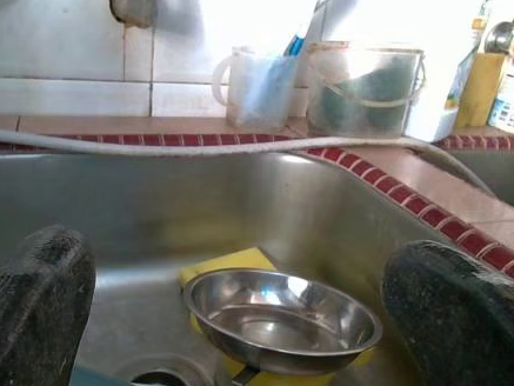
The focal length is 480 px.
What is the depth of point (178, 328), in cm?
44.7
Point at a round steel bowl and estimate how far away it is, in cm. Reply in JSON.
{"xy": [286, 325], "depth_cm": 38.8}
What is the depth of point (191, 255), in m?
0.50
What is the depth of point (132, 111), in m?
0.51
